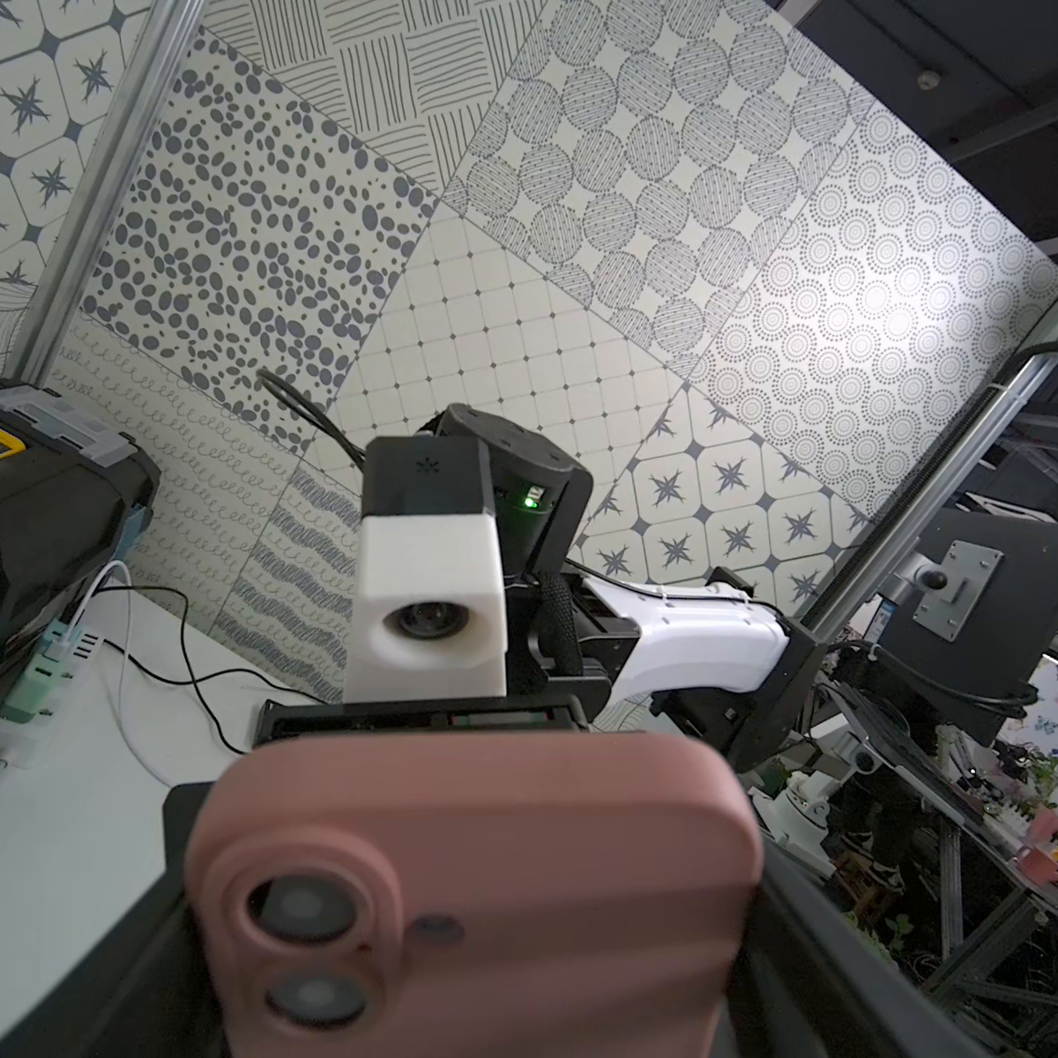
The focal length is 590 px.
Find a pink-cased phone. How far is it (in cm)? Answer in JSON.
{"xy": [449, 894], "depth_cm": 7.2}
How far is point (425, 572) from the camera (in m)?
0.129
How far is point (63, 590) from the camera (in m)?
0.565
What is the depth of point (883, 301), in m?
0.715
